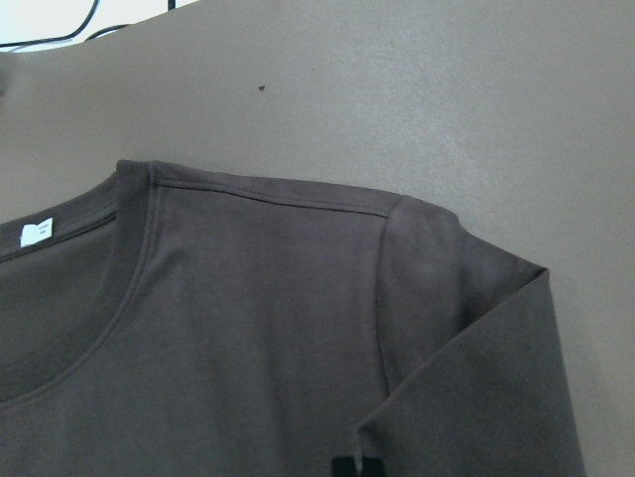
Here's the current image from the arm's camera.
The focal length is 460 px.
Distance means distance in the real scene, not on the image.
- distance between point (408, 104) and point (75, 245): 19.4cm
- distance between point (208, 17) and point (267, 69): 5.7cm
- distance between point (87, 348) and point (122, 271): 4.1cm
